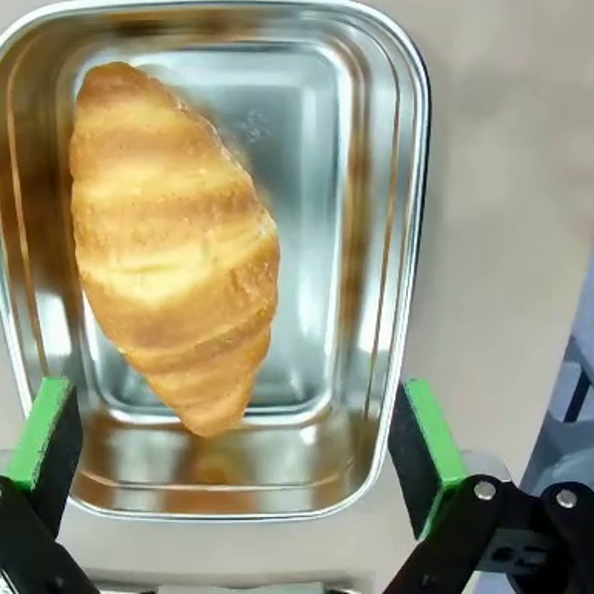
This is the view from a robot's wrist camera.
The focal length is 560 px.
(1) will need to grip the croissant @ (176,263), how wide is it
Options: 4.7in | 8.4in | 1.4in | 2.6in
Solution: 2.6in
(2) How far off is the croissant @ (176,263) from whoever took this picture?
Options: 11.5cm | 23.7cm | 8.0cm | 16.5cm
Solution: 16.5cm
